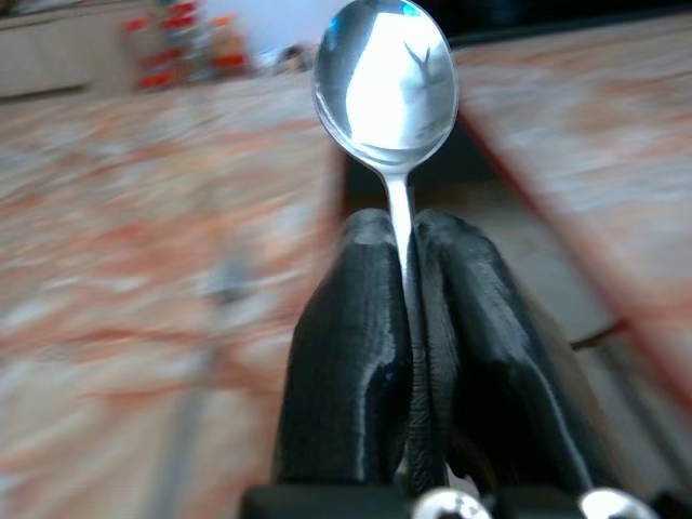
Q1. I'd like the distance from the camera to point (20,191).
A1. Roughly 0.533 metres from the viewpoint.

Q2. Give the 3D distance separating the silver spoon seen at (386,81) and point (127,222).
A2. About 0.361 metres, straight-line.

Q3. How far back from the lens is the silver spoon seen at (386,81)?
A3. The depth is 0.117 metres.

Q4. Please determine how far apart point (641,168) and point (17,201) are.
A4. Just about 0.640 metres.

